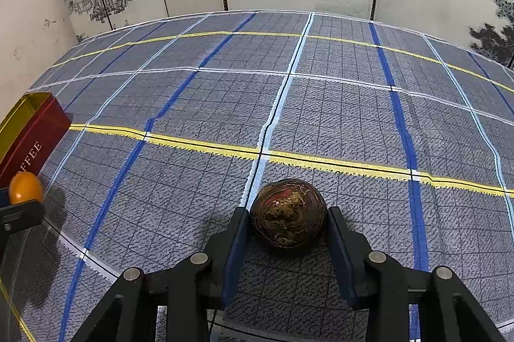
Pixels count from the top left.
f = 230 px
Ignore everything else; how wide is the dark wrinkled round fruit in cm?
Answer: About 3.6 cm
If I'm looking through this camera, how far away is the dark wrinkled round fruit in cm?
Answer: About 10.4 cm
